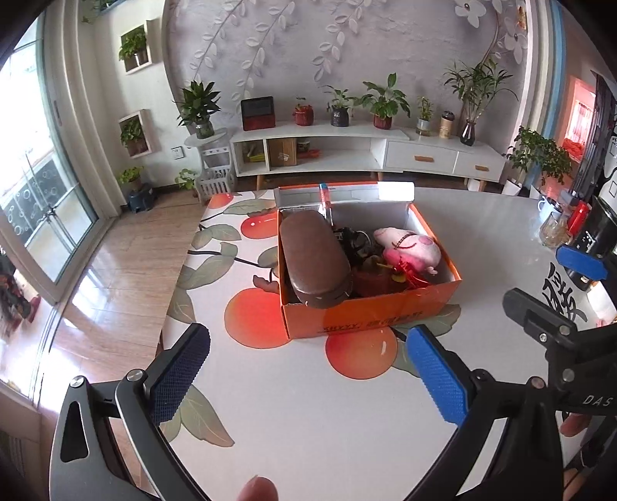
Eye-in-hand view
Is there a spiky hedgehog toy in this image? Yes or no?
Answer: No
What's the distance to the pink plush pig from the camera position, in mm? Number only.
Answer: 281
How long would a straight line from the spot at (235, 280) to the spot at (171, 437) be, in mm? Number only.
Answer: 271
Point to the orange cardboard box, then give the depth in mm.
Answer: (370, 314), 270 mm
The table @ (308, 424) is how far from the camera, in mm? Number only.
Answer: 227
